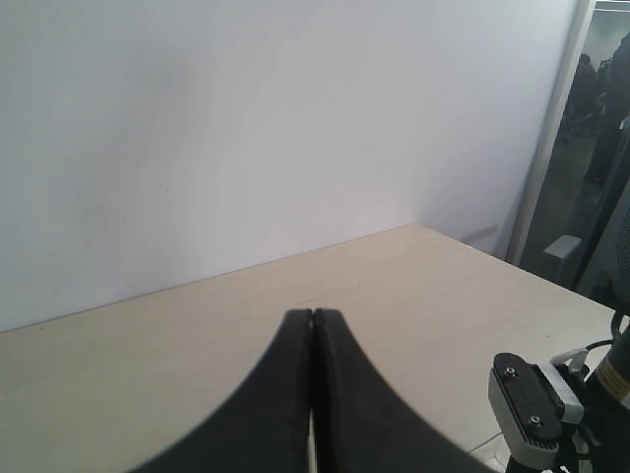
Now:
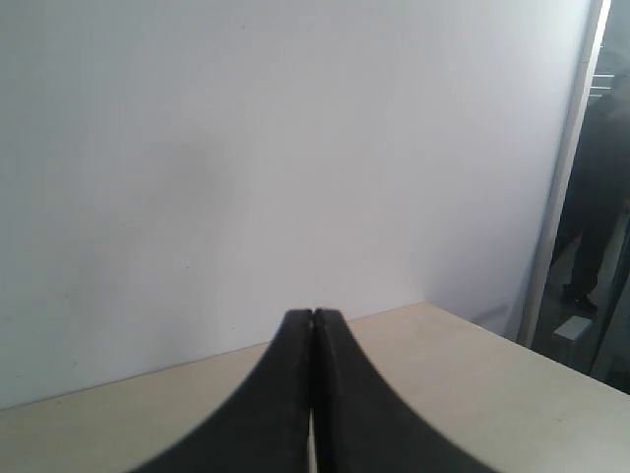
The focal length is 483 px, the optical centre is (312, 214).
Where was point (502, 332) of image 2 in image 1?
[491, 250]
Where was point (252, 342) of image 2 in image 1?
[238, 266]
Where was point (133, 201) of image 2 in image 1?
[101, 118]
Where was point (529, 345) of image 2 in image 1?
[517, 261]
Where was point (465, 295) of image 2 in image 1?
[456, 215]
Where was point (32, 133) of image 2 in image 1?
out of view
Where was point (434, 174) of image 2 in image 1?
[430, 89]
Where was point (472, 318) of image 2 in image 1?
[463, 238]
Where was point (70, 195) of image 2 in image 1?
[29, 111]
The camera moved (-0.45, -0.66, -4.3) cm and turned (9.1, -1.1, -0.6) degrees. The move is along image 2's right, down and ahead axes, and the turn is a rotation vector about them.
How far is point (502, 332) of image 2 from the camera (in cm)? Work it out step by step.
Same point in image 1: (491, 250)
Lens distortion: small
Corrected for the turn = (491, 250) rotated by (-9.1, 1.1, 0.6) degrees = (506, 331)
Parallax in x = 506 - 502 = 4 px, too small to triangulate
Depth ≈ 148.5 cm
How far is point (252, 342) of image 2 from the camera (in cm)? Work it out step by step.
Same point in image 1: (238, 266)
Lens distortion: small
Corrected for the turn = (238, 266) rotated by (-9.1, 1.1, 0.6) degrees = (244, 345)
Parallax in x = 244 - 252 = -8 px, too small to triangulate
Depth ≈ 87.0 cm
